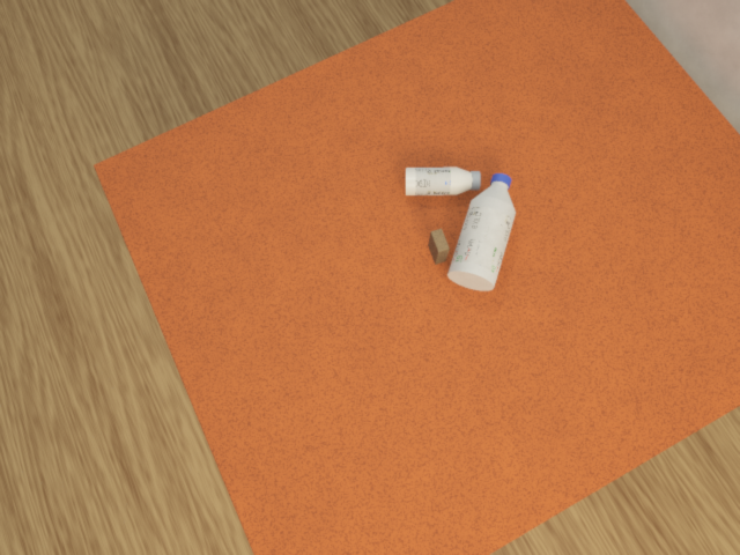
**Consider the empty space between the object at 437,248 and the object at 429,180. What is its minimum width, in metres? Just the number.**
0.074

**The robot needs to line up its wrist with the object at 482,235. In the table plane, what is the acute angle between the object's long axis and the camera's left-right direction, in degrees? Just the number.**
71

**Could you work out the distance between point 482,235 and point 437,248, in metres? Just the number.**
0.067

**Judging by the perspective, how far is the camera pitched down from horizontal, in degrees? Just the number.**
73

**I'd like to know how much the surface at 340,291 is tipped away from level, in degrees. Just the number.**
0

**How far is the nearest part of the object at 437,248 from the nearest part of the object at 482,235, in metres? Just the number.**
0.009

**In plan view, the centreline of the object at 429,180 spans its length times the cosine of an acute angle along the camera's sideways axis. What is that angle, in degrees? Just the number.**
0

